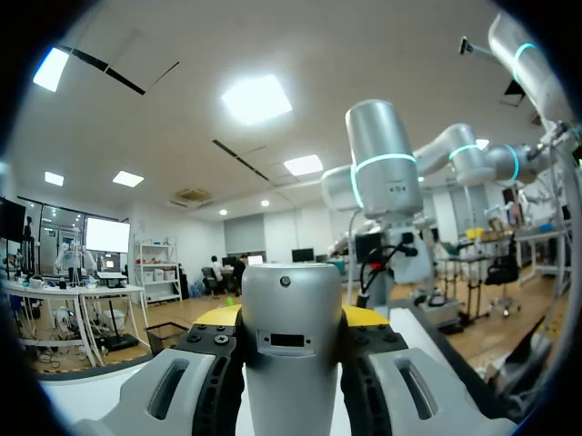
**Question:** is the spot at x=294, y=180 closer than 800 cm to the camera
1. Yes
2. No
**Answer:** 1

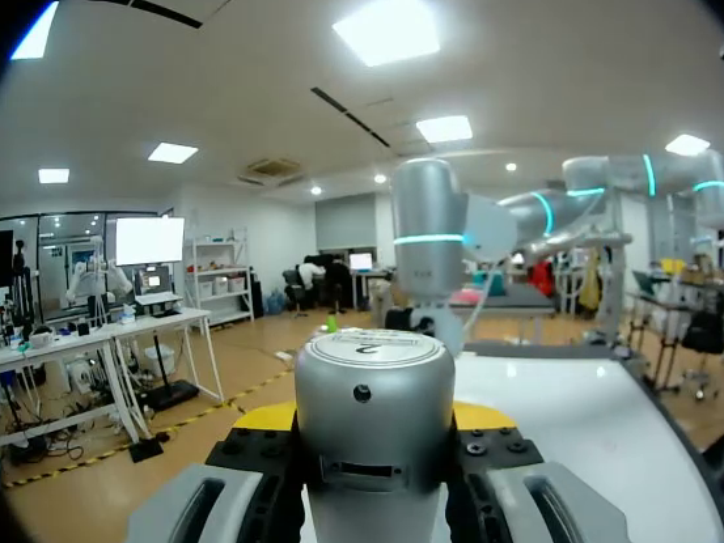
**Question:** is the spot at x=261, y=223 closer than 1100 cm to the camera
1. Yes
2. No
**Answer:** 1

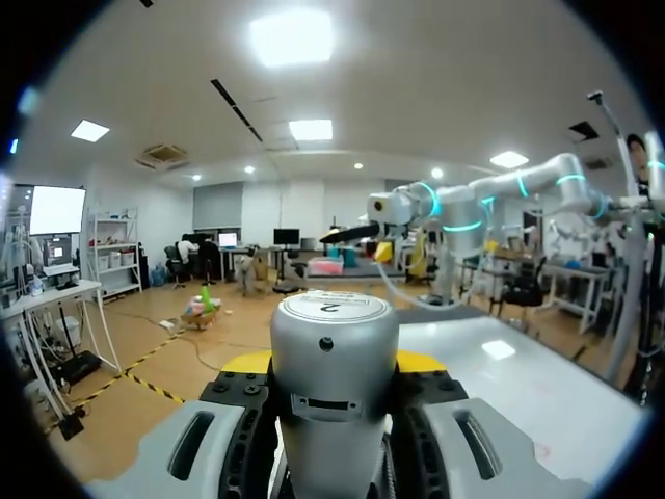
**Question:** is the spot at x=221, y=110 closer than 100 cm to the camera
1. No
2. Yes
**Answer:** 1

